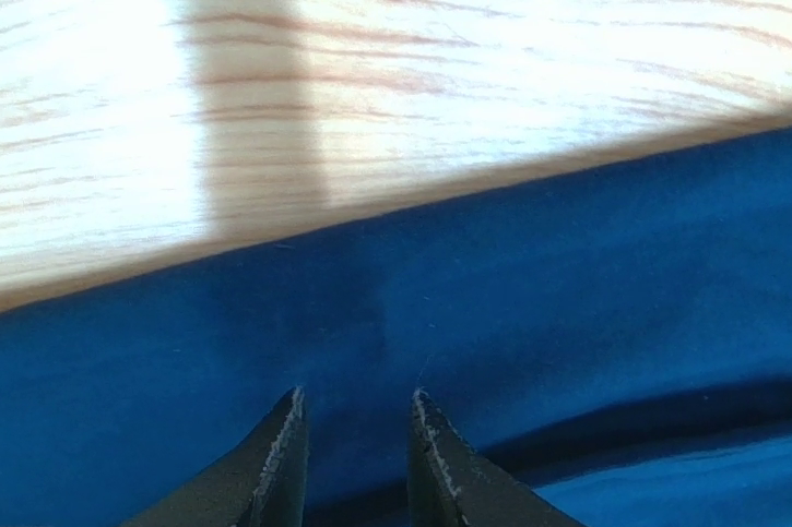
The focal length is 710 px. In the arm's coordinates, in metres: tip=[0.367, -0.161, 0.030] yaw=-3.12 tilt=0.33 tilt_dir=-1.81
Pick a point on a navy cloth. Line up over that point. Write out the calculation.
Navy cloth: pixel (721, 327)
Going straight down, the gripper lands at: (349, 358)
Gap right in the image ~ 0.087 m
Gap up in the image ~ 0.006 m
Image right, in the arm's axes = (cos(yaw), sin(yaw)) = (cos(-3.12), sin(-3.12)) = (-1.000, -0.022)
Image up, in the arm's axes = (-sin(yaw), cos(yaw)) = (0.022, -1.000)
Move = gap right * image right + gap up * image up = 0.087 * (-1.000, -0.022) + 0.006 * (0.022, -1.000) = (-0.087, -0.008) m
Goal = tip + move = (0.367, -0.161) + (-0.087, -0.008) = (0.280, -0.169) m
Length of the move = sqrt((-0.087)**2 + (-0.008)**2) = 0.087 m
Lined up to begin with (within 0.02 m)? 0.087 >= 0.02, so no
